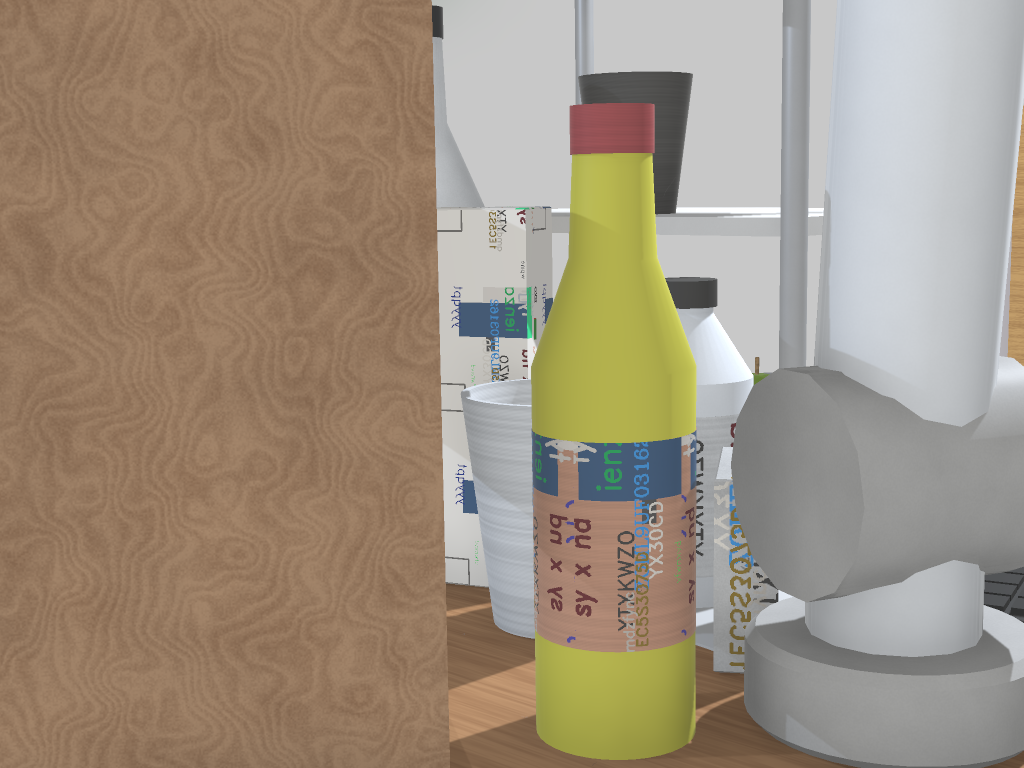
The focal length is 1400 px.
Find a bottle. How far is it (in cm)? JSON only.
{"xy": [614, 466], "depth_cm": 48.4}
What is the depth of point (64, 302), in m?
0.415
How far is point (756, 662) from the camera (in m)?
0.515
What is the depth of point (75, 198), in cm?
41.2
